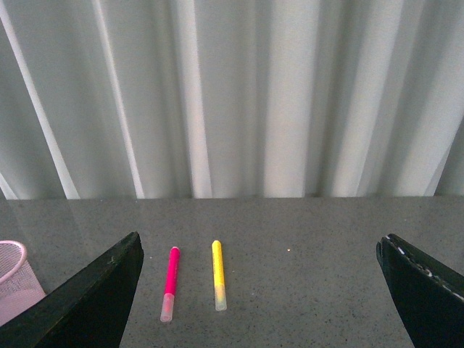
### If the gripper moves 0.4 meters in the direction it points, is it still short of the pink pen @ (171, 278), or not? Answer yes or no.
no

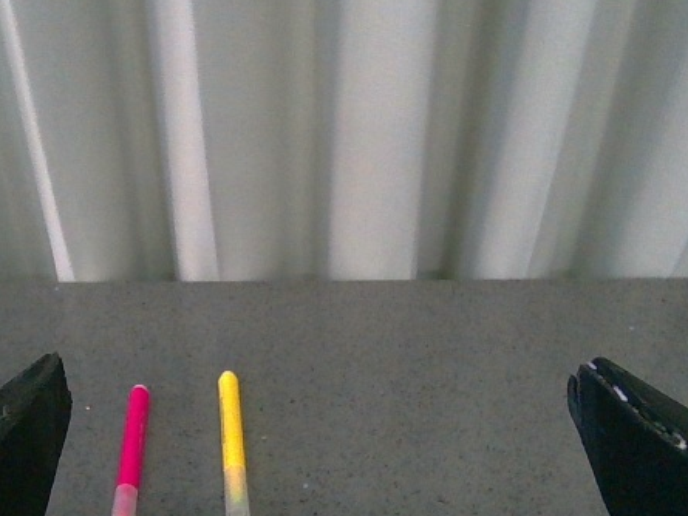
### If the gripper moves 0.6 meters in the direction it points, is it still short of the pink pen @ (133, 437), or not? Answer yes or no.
no

